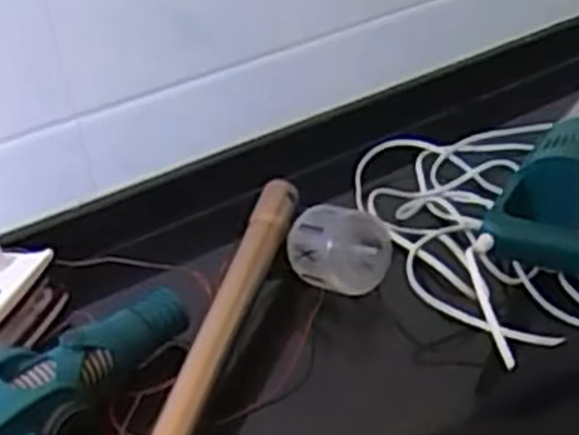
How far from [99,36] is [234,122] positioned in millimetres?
174

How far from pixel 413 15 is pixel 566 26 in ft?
0.873

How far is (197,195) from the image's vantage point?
913mm

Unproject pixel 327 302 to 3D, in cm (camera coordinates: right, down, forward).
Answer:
(3.3, 7.3, 77.8)

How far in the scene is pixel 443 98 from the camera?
104.3cm

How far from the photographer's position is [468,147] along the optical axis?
95.2 centimetres

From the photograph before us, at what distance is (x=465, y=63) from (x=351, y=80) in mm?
169

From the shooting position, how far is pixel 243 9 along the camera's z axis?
2.858ft

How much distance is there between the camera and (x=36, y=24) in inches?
29.90

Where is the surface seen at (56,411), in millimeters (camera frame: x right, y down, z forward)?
(-157, 131, 607)

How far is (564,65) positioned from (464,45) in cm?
17.6

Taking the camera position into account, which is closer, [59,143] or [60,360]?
[60,360]

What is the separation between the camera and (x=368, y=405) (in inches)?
29.17

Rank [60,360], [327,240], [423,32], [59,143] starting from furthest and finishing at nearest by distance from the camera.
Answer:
1. [423,32]
2. [59,143]
3. [327,240]
4. [60,360]

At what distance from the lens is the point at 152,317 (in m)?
0.696

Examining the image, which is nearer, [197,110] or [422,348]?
[422,348]

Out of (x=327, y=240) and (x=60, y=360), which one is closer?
(x=60, y=360)

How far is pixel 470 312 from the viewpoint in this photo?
690mm

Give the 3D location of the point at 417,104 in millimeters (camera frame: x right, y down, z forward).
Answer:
(146, -129, 1029)

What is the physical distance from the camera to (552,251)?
657 mm

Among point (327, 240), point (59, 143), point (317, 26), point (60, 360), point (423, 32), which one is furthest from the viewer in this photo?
point (423, 32)

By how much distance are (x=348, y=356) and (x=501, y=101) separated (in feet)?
1.560

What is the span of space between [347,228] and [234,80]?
237mm
